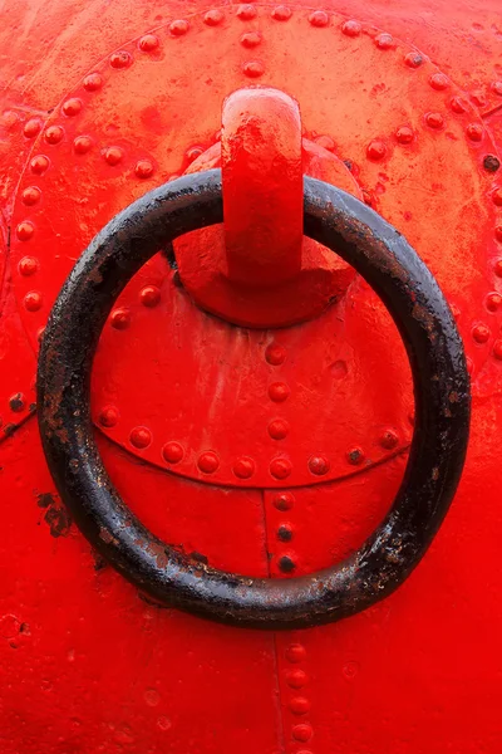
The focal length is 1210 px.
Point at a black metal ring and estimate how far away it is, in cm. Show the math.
Pixel: (426, 445)
Edges: (60, 298), (441, 520)
Apparent size = √((441 − 60)² + (520 − 298)²) = 441 px
Real size ≈ 47.0 cm
Depth = focal length × real size / apparent size = 1210 × 47.0 / 441 = 129.0 cm
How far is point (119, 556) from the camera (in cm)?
130.5
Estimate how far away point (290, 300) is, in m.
1.380
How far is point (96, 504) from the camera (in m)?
1.309
